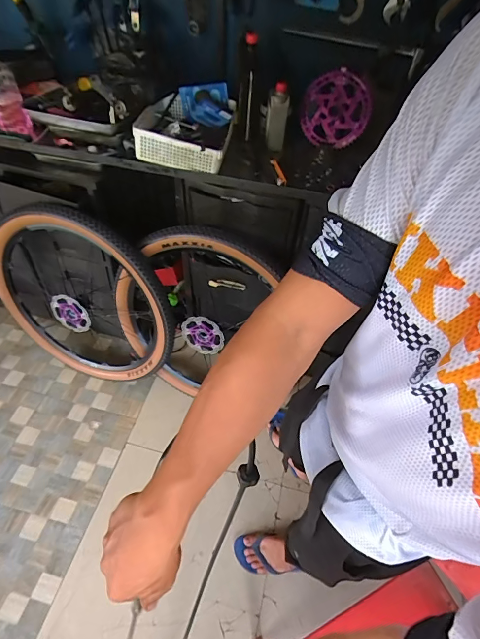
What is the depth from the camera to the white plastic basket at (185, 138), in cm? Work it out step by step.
Opposite edges: (131, 128), (233, 128)
Real size across the line of sight: about 29.5 cm
Size in the image = 233 - 131 = 102 px
Focal length: about 370 px
Depth = focal length * real size / size in the image = 370 * 29.5 / 102 = 107.0 cm
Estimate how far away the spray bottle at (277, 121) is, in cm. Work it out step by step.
Opposite edges: (281, 81), (273, 152)
Real size across the line of sight: about 20.8 cm
Size in the image = sqrt((281 - 273)^2 + (152 - 81)^2) = 71 px
Depth = focal length * real size / size in the image = 370 * 20.8 / 71 = 108.4 cm
